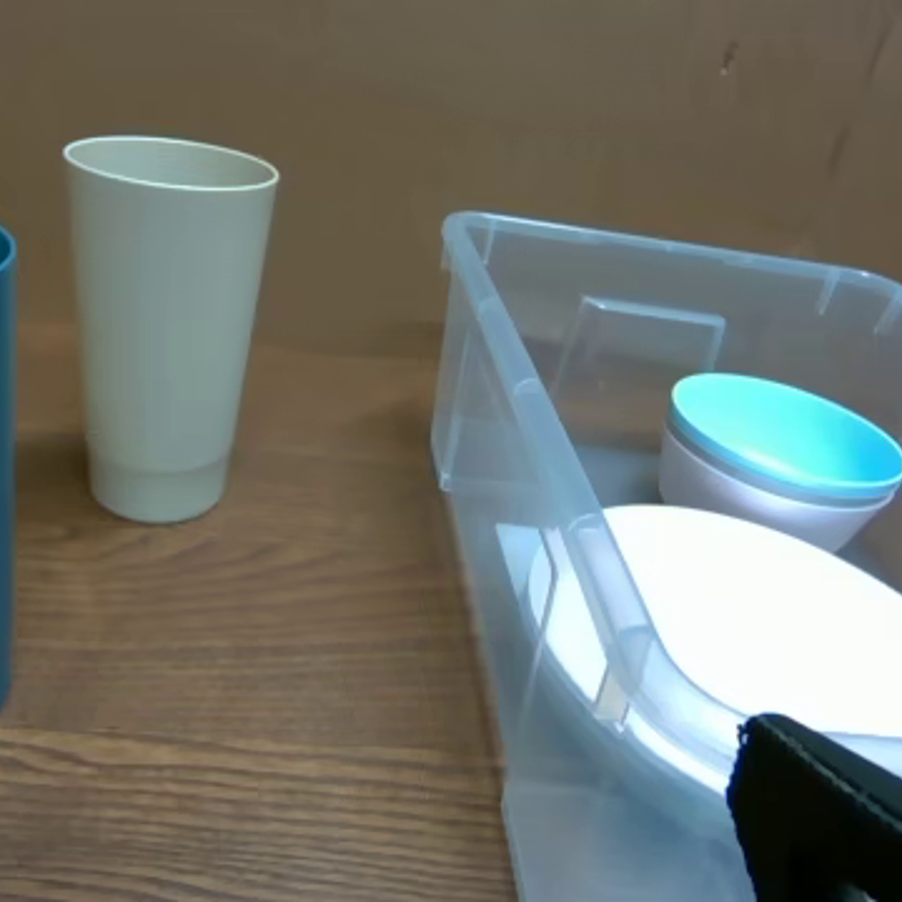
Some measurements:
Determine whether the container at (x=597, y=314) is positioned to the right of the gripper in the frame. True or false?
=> true
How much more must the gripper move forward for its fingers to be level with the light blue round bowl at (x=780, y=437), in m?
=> approx. 0.322 m
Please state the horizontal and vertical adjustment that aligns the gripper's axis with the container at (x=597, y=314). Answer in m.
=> right by 0.153 m, down by 0.068 m
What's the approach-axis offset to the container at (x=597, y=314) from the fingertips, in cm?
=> approx. 40.5 cm
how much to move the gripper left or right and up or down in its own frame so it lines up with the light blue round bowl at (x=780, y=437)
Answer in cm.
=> right by 23.4 cm, down by 11.0 cm
